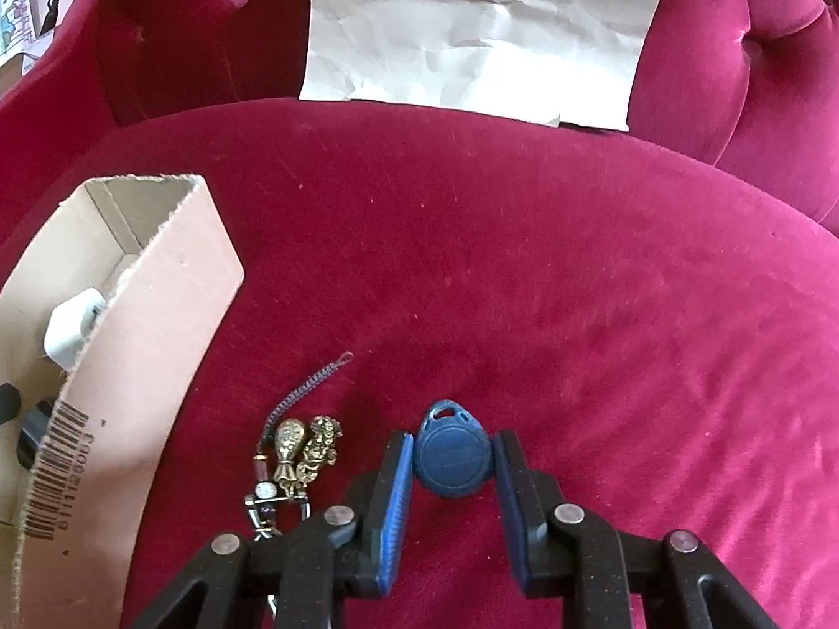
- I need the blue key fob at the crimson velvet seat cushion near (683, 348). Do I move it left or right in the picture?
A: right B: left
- A
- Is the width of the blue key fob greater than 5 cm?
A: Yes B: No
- B
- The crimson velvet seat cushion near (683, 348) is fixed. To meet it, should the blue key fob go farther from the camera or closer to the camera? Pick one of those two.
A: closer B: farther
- B
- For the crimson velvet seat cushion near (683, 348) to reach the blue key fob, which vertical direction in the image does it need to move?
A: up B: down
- B
